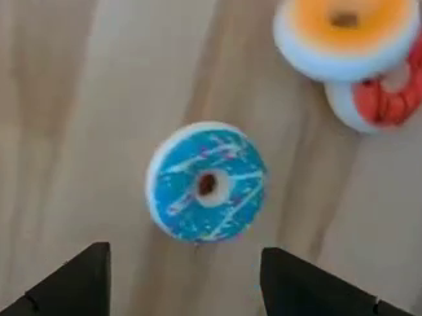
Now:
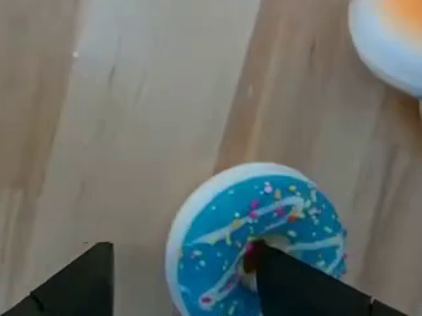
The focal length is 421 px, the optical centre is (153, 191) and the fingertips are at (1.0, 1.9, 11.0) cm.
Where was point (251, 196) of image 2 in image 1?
[202, 142]
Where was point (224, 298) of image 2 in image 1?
[184, 209]
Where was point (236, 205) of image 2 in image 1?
[192, 148]
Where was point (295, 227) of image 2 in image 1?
[231, 164]
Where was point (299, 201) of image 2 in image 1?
[234, 146]
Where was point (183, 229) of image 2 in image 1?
[157, 163]
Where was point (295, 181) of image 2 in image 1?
[232, 134]
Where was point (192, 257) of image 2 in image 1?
[163, 181]
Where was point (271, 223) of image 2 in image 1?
[215, 160]
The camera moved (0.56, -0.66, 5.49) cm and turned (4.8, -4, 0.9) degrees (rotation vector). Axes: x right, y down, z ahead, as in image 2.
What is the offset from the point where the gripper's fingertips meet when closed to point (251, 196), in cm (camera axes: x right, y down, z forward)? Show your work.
Match in image 1: (202, 142)
Lens distortion: small
Without the rotation = (202, 142) rotated by (-4.8, 4, -0.9) degrees = (231, 176)
Shift in x = 231 - 251 = -20 px
Pixels from centre = 231 - 153 = 78 px
Depth = (focal length * move right - pixels from centre * move ahead) / shift = (421 * 0.56 - 78 * 5.49) / (-20) = (235.76 - 428.22) / (-20) = -192.46 / (-20) = 9.6 cm
Right of the camera = (x - centre x) * depth / focal length = (251 - 153) * 9.6 / 421 = 2.2 cm
Down from the camera = (y - centre y) * depth / focal length = (196 - 191) * 9.6 / 421 = 0.1 cm
From the fingertips = (right, down, depth) - fingertips = (2.2, 0.1, 9.6) - (1.0, 1.9, 11.0) = (1.2, -1.8, -1.4) cm
Between the fingers? no
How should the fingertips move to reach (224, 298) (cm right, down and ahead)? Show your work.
Match in image 1: (184, 209)
Lens distortion: small
Without the rotation = (184, 209) rotated by (-4.8, 4, -0.9) degrees = (215, 244)
Shift in y = 244 - 298 = -54 px
Pixels from centre = 244 - 191 = 53 px
Depth = (focal length * move down - pixels from centre * move ahead) / shift = (421 * (-0.66) - 53 * 5.49) / (-54) = (-277.86 - 290.97) / (-54) = -568.83 / (-54) = 10.5 cm
Right of the camera = (x - centre x) * depth / focal length = (224 - 153) * 10.5 / 421 = 1.8 cm
Down from the camera = (y - centre y) * depth / focal length = (298 - 191) * 10.5 / 421 = 2.7 cm
From the fingertips = (right, down, depth) - fingertips = (1.8, 2.7, 10.5) - (1.0, 1.9, 11.0) = (0.8, 0.8, -0.5) cm
Between the fingers? yes
